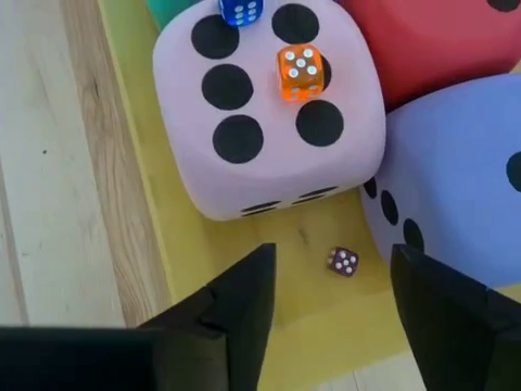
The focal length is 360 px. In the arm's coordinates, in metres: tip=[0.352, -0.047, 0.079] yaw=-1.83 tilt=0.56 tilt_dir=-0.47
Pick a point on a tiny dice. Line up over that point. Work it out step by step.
Tiny dice: at (342, 261)
Spot straight below the gripper: (302, 261)
Error right in the image: about 0.023 m
Error up in the image: about 0.001 m
Image right, in the arm's axes = (cos(yaw), sin(yaw)) = (cos(-1.83), sin(-1.83)) = (-0.256, -0.967)
Image up, in the arm's axes = (-sin(yaw), cos(yaw)) = (0.967, -0.256)
Move = error right * image right + error up * image up = 0.023 * (-0.256, -0.967) + 0.001 * (0.967, -0.256) = (-0.005, -0.022) m
New position = tip + move = (0.352, -0.047) + (-0.005, -0.022) = (0.347, -0.069) m
Distance to move = sqrt((-0.005)^2 + (-0.022)^2) = 0.023 m
Lined up already (within 0.02 m)? 0.023 >= 0.02, so no
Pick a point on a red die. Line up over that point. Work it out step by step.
Red die: at (444, 42)
Spot straight below the gripper: (302, 261)
Error right in the image: about 0.045 m
Error up in the image: about 0.083 m
Image right, in the arm's axes = (cos(yaw), sin(yaw)) = (cos(-1.83), sin(-1.83)) = (-0.256, -0.967)
Image up, in the arm's axes = (-sin(yaw), cos(yaw)) = (0.967, -0.256)
Move = error right * image right + error up * image up = 0.045 * (-0.256, -0.967) + 0.083 * (0.967, -0.256) = (0.069, -0.065) m
New position = tip + move = (0.352, -0.047) + (0.069, -0.065) = (0.421, -0.112) m
Distance to move = sqrt(0.069^2 + (-0.065)^2) = 0.095 m
Lined up already (within 0.02 m)? 0.095 >= 0.02, so no
